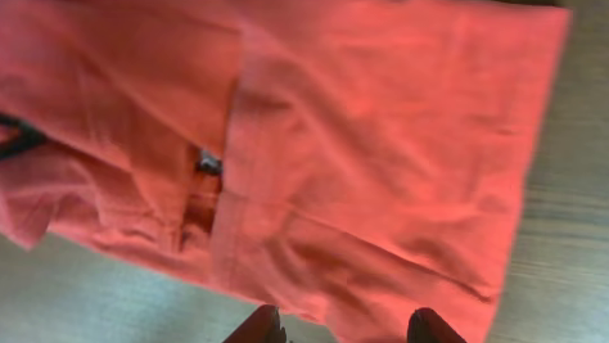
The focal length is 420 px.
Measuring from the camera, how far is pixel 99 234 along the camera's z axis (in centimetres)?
37.0

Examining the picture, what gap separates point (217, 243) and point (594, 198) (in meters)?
0.249

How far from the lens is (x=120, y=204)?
33.9cm

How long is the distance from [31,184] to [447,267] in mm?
327

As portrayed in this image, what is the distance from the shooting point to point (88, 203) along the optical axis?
363 mm

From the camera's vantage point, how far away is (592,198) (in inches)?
8.68

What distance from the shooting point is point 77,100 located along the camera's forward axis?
1.108 feet

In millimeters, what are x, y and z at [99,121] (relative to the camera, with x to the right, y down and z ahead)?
(-154, -38, 331)

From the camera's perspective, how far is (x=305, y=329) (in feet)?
1.054

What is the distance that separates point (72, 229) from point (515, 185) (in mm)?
354

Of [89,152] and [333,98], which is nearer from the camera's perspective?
[333,98]

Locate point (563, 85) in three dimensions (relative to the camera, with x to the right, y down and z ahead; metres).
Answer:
(0.144, -0.048, 0.219)

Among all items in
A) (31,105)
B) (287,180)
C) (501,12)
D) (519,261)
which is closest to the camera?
(501,12)

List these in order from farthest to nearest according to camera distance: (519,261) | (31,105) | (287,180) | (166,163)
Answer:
1. (31,105)
2. (166,163)
3. (287,180)
4. (519,261)

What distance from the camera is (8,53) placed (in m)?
0.354

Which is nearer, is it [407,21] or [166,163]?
[407,21]

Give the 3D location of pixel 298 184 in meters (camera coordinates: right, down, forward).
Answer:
(-0.003, 0.009, 0.289)

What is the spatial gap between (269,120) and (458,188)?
13.0cm

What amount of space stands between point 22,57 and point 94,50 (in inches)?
2.63

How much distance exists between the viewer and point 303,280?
0.960ft

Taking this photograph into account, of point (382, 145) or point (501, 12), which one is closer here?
point (501, 12)

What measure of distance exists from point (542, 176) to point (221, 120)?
21.2 centimetres

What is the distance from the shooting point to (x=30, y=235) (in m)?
0.368
